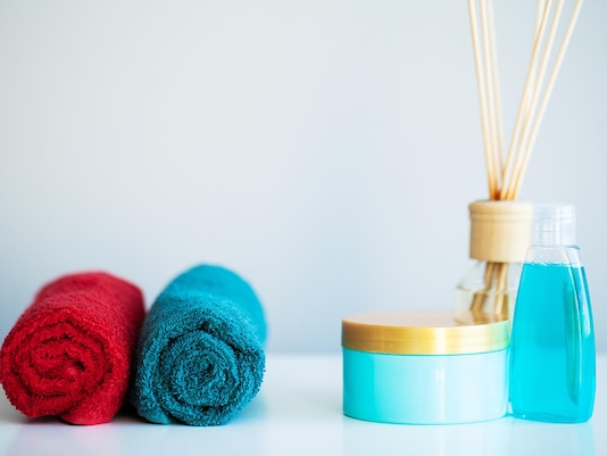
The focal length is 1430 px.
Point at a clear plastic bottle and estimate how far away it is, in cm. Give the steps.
Position in the image: (553, 325)
Endpoints: (553, 205), (553, 421)
Size in the image = 421 - 205 = 216 px
Physical size: about 12.8 cm
Depth = focal length * physical size / size in the image = 1430 * 12.8 / 216 = 84.7 cm
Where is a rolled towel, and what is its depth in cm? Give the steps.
Position in the image: (200, 349)
Endpoints: (173, 421), (230, 271)
Size in the image = sqrt((230 - 173)^2 + (421 - 271)^2) = 160 px
Physical size: about 9.3 cm
Depth = focal length * physical size / size in the image = 1430 * 9.3 / 160 = 83.1 cm
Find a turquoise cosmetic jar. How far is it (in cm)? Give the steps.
Position in the image: (425, 366)
Endpoints: (343, 366), (506, 367)
Size in the image = sqrt((506 - 343)^2 + (367 - 366)^2) = 163 px
Physical size: about 9.5 cm
Depth = focal length * physical size / size in the image = 1430 * 9.5 / 163 = 83.3 cm
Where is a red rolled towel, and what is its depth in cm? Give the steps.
Position in the image: (73, 349)
Endpoints: (27, 415), (121, 280)
Size in the image = sqrt((121 - 27)^2 + (415 - 280)^2) = 165 px
Physical size: about 9.5 cm
Depth = focal length * physical size / size in the image = 1430 * 9.5 / 165 = 82.3 cm
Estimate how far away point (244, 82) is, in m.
1.177
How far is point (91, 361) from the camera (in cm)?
82.5
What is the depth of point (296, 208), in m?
1.182
